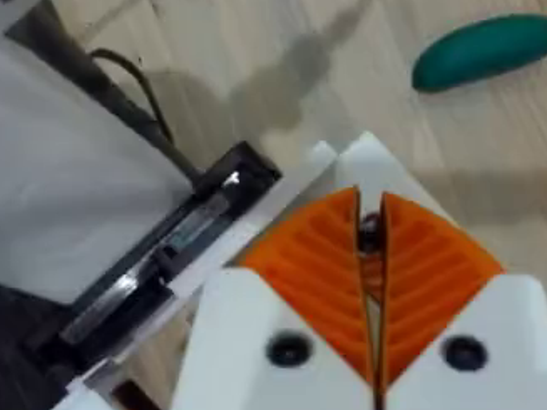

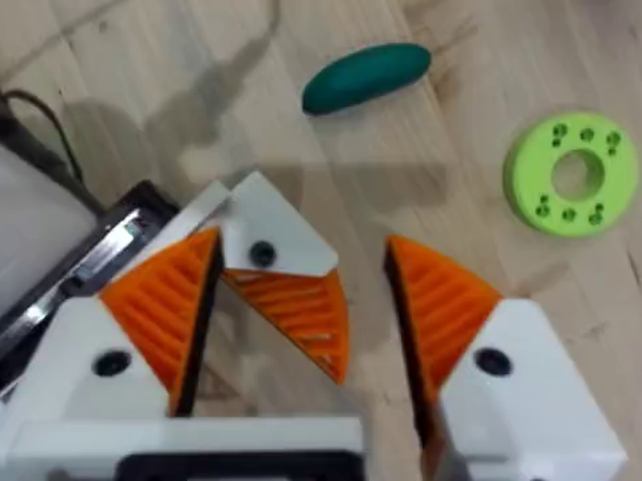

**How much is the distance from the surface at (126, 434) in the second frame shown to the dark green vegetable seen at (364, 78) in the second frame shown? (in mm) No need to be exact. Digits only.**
279

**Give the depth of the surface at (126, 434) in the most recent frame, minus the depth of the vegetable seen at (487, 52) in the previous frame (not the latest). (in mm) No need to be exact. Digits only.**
-244

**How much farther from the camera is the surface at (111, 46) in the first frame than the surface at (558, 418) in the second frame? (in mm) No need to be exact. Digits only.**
306

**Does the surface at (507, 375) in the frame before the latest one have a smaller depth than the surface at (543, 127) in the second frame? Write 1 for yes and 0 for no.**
1

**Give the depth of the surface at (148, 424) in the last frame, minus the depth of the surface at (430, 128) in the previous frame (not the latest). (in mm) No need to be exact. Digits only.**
-277

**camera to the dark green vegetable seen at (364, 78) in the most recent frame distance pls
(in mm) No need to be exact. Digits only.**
324

